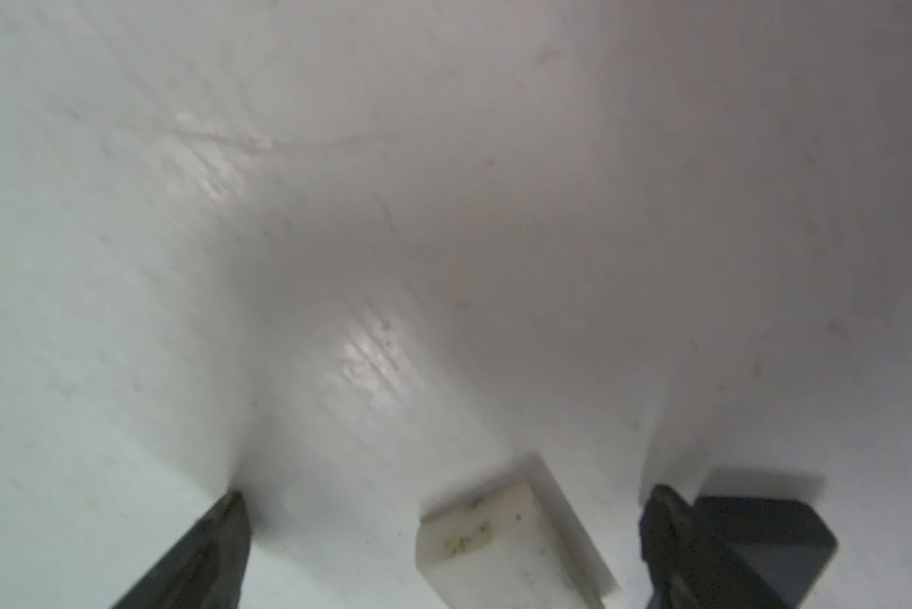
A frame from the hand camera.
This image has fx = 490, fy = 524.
After releasing the white eraser near (513, 575), which way in the camera image should the wrist move to get to the dark eraser near (771, 539), right or left? right
If you cropped inward from the right edge of this photo, which would be cut off first, the white eraser near (513, 575) or the dark eraser near (771, 539)? the dark eraser
